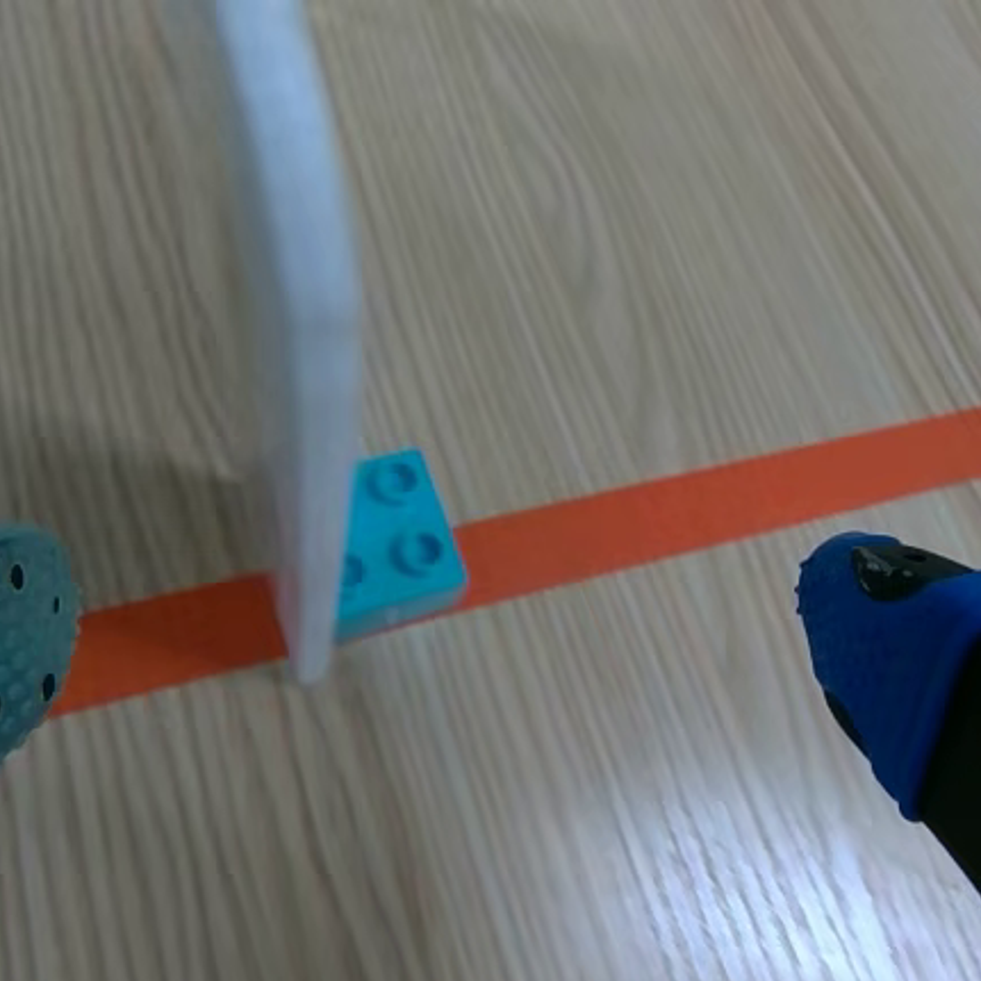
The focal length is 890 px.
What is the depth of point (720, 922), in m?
0.187
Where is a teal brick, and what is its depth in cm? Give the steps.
Position in the image: (399, 536)
Edge pixels: (357, 465), (406, 619)
Size in pixels = √((406 - 357)² + (619 - 465)²) = 162 px
True size ≈ 3.4 cm
Distance from the camera = focal length · true size / size in pixels = 890 · 3.4 / 162 = 18.7 cm
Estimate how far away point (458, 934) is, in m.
0.177
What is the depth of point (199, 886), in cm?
17.2
